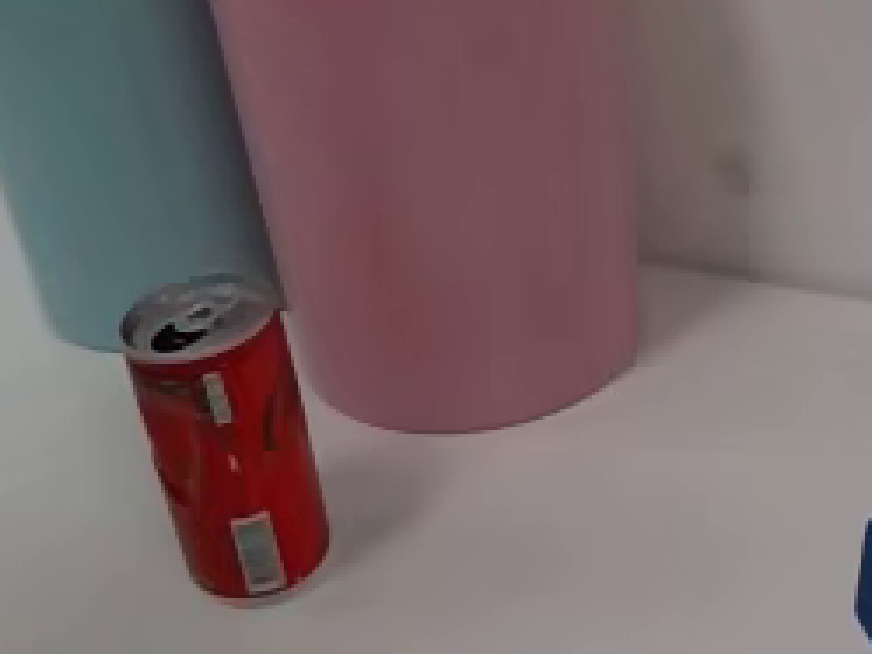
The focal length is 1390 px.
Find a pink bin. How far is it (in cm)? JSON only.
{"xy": [425, 50], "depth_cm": 47.4}
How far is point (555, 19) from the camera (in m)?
0.485
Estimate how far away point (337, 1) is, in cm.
47.0
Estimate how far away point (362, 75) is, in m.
0.481
